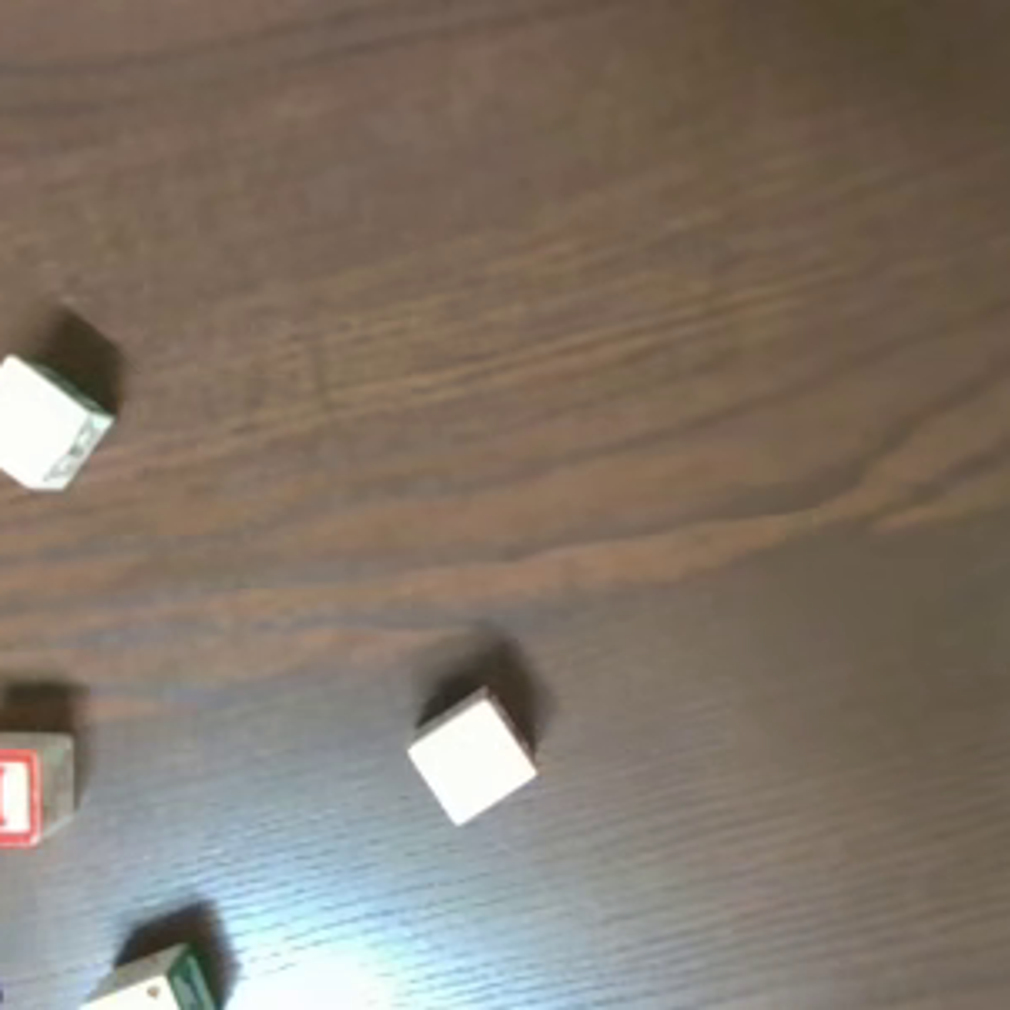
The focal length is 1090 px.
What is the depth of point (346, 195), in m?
0.362
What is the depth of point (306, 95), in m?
0.360
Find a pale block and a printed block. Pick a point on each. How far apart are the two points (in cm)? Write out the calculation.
Pale block: at (469, 754), depth ≈ 34.3 cm
Printed block: at (8, 787), depth ≈ 34.1 cm
Difference in the image plane ≈ 14.6 cm
Depth difference = 34.3 - 34.1 = 0.2 cm
Distance = √(difference in the image plane² + depth difference²) = √(14.6² + 0.2²) = 14.6 cm
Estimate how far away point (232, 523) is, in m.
0.369
